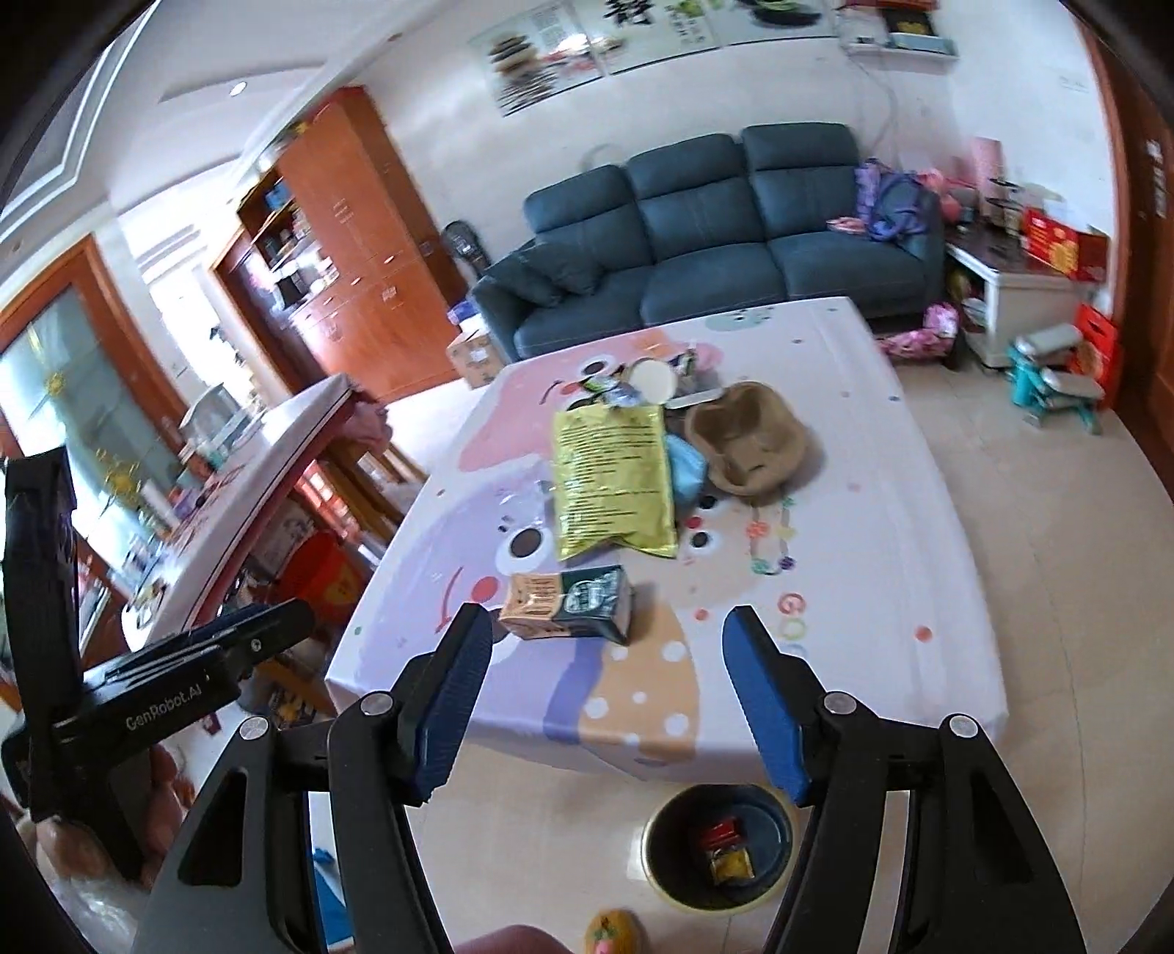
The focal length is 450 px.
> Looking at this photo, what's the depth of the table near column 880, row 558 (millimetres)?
Depth: 365 millimetres.
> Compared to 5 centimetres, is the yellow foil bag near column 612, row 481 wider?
Yep.
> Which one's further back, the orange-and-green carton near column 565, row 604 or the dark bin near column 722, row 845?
It's the dark bin.
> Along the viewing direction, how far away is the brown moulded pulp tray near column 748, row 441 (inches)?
The camera is 19.9 inches from the brown moulded pulp tray near column 748, row 441.
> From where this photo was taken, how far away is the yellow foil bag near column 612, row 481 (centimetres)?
I'd say 46.8 centimetres.
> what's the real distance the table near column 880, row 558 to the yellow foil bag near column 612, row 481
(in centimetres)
About 28.1 centimetres apart.
